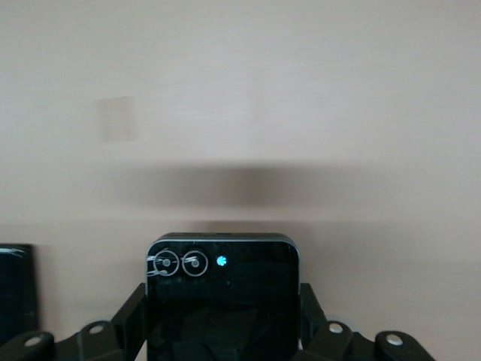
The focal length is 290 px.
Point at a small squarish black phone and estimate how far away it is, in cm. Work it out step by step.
Pixel: (222, 289)
Endpoints: (146, 297), (298, 297)
Size in the image = 298 - 146 = 152 px
Physical size ≈ 6.6 cm
Depth = focal length × physical size / size in the image = 290 × 6.6 / 152 = 12.6 cm
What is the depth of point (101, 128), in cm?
19.9
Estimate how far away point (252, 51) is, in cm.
18.7
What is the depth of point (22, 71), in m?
0.195
